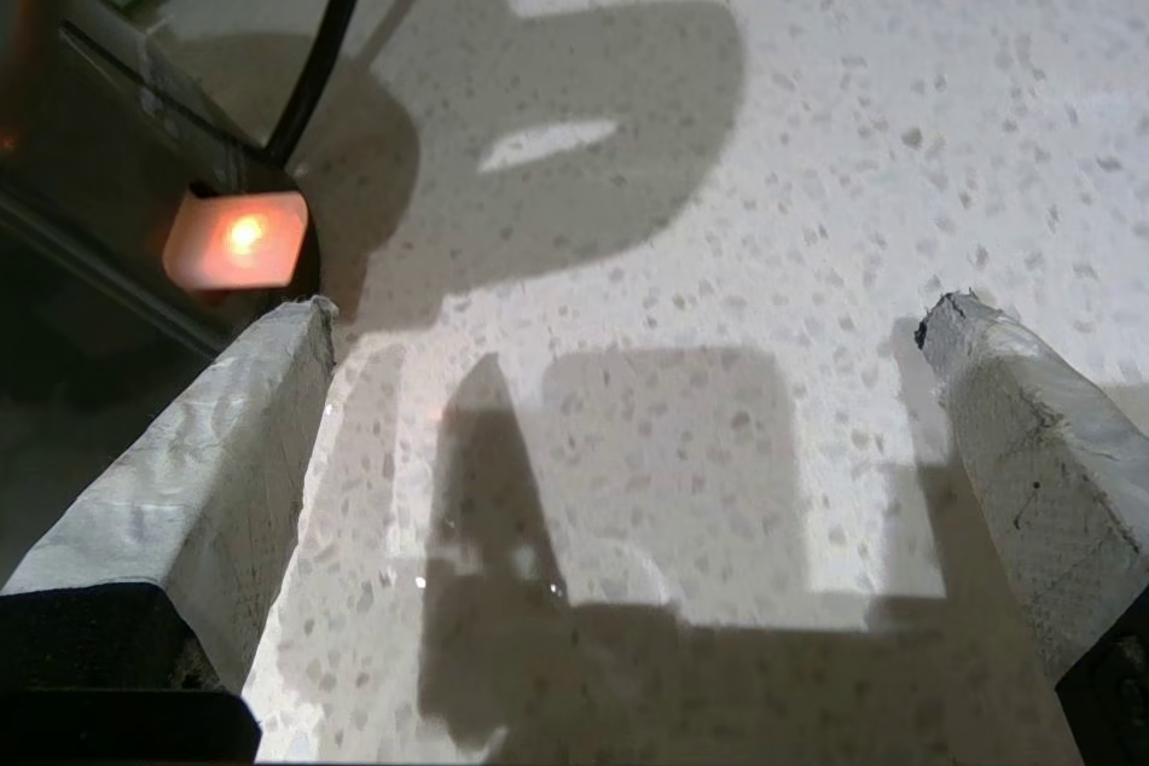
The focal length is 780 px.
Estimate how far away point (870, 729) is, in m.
0.122
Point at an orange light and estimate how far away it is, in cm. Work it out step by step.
Location: (236, 241)
Endpoints: (164, 242), (304, 241)
Apparent size = √((304 − 164)² + (242 − 241)²) = 140 px
Real size ≈ 2.5 cm
Distance from the camera = focal length × real size ÷ apparent size = 780 × 2.5 ÷ 140 = 13.9 cm
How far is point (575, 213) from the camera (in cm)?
18.4
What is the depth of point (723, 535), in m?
0.143
